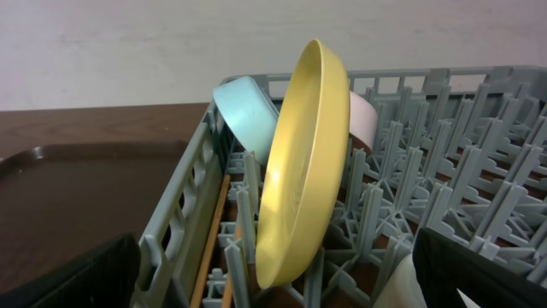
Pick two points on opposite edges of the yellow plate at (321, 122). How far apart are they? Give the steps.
Physical size ≈ 14.1 cm
Opposite edges: (279, 284), (330, 50)
Size in the image = √((330 - 279)² + (284 - 50)²) = 239 px
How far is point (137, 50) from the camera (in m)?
0.552
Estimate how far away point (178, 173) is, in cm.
23.3
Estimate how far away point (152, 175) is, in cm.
39.5
